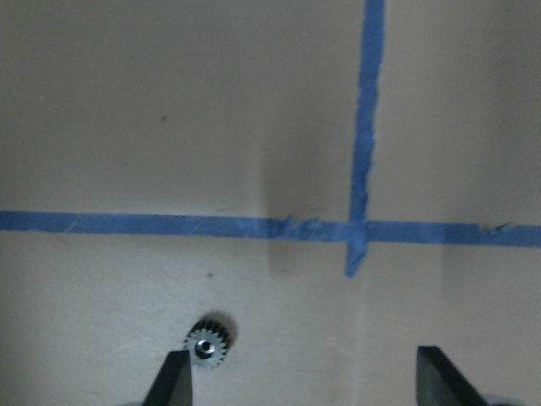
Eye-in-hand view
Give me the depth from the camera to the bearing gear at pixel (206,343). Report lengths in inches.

Depth: 8.4 in.

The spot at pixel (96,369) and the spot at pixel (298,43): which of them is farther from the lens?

My answer is the spot at pixel (96,369).

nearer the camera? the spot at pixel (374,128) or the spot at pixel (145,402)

the spot at pixel (145,402)

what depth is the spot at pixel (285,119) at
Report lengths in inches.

It's 7.8 in away.

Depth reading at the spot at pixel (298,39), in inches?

Depth: 7.6 in.

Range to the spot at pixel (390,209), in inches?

It's 7.9 in away.

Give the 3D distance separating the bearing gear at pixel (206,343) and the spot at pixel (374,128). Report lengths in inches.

The distance is about 5.2 in.

